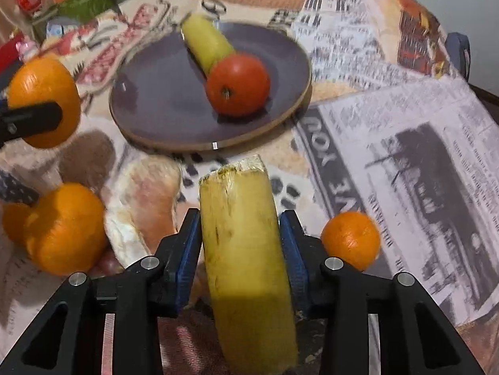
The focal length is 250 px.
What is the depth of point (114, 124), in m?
0.21
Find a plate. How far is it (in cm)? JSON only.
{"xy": [161, 108], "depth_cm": 21.1}
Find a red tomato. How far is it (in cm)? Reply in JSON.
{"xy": [238, 83], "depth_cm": 16.8}
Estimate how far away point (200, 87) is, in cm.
22.4
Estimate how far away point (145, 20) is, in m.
0.37
